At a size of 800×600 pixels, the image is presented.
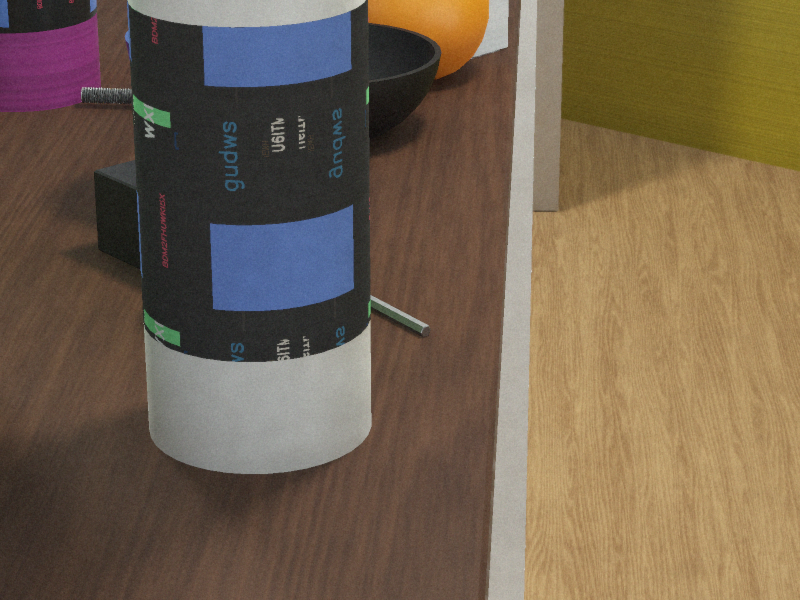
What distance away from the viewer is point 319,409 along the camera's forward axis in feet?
2.333

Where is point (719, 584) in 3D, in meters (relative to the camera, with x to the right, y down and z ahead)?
(0.362, 0.322, 2.470)

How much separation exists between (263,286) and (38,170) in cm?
33.5

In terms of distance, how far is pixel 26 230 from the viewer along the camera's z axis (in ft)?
3.029

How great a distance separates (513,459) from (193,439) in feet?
2.738

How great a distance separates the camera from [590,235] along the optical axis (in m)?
3.506

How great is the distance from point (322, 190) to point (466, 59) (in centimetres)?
43.7

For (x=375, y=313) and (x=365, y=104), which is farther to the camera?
(x=375, y=313)

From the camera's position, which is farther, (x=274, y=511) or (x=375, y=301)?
(x=375, y=301)

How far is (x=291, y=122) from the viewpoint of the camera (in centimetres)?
67.0

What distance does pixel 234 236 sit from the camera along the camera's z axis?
2.235 feet

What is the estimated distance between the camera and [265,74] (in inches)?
26.06

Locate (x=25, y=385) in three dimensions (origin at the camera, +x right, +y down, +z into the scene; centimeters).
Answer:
(-13.3, 3.0, 77.7)

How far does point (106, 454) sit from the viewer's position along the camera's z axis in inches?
28.59

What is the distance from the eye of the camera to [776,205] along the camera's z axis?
3634 millimetres

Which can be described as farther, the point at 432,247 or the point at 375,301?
the point at 432,247

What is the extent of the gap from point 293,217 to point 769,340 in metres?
2.495

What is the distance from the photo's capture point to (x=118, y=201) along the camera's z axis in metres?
0.879

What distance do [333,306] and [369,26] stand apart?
399 mm

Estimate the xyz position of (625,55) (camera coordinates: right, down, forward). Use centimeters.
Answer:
(40.8, -44.2, 394.7)

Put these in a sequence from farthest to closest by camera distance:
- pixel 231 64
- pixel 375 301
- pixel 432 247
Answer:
pixel 432 247 > pixel 375 301 > pixel 231 64

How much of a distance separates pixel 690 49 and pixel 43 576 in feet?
10.852

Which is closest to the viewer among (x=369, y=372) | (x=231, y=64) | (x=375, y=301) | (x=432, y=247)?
(x=231, y=64)
